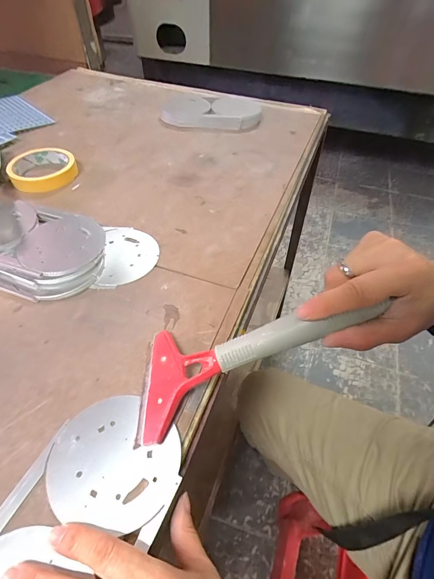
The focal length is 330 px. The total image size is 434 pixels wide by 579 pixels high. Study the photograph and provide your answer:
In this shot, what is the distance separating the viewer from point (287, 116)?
2.180 feet

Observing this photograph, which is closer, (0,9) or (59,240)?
(59,240)

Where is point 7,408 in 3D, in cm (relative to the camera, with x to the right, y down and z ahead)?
(-17.2, 9.8, 27.0)

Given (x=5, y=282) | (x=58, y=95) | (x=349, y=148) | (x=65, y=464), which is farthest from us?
(x=349, y=148)

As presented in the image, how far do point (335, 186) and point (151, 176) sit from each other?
58.90 inches

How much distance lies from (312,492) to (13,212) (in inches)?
21.94

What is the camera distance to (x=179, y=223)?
1.438ft

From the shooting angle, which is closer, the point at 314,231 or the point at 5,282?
the point at 5,282

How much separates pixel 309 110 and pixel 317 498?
0.69m

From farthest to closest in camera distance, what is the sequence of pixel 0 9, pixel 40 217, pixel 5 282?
1. pixel 0 9
2. pixel 40 217
3. pixel 5 282

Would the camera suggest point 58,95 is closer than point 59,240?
No

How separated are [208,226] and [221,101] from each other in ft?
1.26

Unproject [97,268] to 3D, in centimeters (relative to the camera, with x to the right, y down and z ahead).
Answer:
(-13.5, -2.4, 37.2)

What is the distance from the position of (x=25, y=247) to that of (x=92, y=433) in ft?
0.78

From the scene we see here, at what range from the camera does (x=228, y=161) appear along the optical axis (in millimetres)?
548

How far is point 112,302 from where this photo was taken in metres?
0.35

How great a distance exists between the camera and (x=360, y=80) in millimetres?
1317

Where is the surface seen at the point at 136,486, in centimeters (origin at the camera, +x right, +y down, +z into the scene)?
(-5.7, 14.0, 23.3)

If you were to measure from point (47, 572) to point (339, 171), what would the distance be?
1.94m

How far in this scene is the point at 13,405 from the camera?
27.1cm

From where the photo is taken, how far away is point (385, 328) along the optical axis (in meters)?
0.24

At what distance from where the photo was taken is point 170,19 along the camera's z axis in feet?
5.16

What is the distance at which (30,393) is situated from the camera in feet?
0.91
